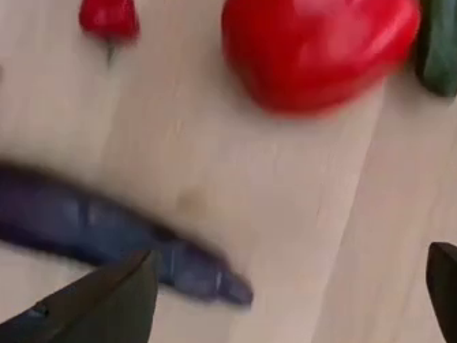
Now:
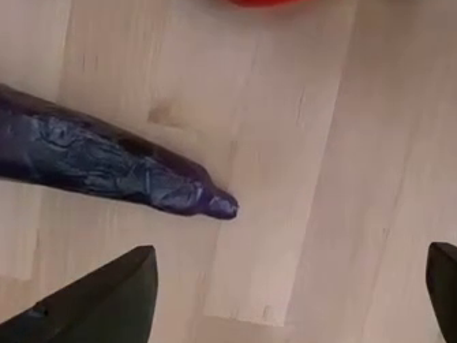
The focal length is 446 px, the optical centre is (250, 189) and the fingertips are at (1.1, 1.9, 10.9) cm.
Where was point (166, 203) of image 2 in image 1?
[188, 287]
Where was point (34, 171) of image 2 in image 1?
[68, 246]
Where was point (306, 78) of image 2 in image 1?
[325, 176]
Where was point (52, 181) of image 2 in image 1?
[83, 258]
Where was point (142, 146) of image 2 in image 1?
[169, 232]
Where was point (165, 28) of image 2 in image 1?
[200, 128]
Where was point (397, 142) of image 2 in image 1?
[411, 239]
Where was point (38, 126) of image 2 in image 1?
[77, 207]
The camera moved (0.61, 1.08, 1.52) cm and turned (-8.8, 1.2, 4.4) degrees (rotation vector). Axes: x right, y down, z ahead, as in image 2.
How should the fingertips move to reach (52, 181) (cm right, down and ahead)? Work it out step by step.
In image 1: (83, 258)
Lens distortion: small
Without the rotation = (83, 258) rotated by (8.8, -1.2, -4.4) degrees = (78, 202)
Parallax in x = 78 - 52 = 26 px
Pixels from centre = 78 - 250 = -172 px
Depth = (focal length * move right - pixels from centre * move ahead) / parallax = (446 * 0.61 - (-172) * 1.52) / 26 = (272.06 - (-261.44)) / 26 = 533.5 / 26 = 20.5 cm
Right of the camera = (x - centre x) * depth / focal length = (52 - 250) * 20.5 / 446 = -9.1 cm
Down from the camera = (y - centre y) * depth / focal length = (181 - 189) * 20.5 / 446 = -0.4 cm
Offset = (right, down, depth) - fingertips = (-9.1, -0.4, 20.5) - (1.1, 1.9, 10.9) = (-10.2, -2.3, 9.6) cm
Between the fingers? no
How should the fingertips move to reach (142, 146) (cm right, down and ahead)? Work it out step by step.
In image 1: (169, 232)
Lens distortion: small
Without the rotation = (169, 232) rotated by (8.8, -1.2, -4.4) degrees = (161, 170)
Parallax in y = 170 - 146 = 24 px
Pixels from centre = 170 - 189 = -19 px
Depth = (focal length * move down - pixels from centre * move ahead) / parallax = (446 * 1.08 - (-19) * 1.52) / 24 = (481.68 - (-28.88)) / 24 = 510.56 / 24 = 21.3 cm
Right of the camera = (x - centre x) * depth / focal length = (142 - 250) * 21.3 / 446 = -5.2 cm
Down from the camera = (y - centre y) * depth / focal length = (146 - 189) * 21.3 / 446 = -2.1 cm
Offset = (right, down, depth) - fingertips = (-5.2, -2.1, 21.3) - (1.1, 1.9, 10.9) = (-6.3, -4.0, 10.4) cm
Between the fingers? no
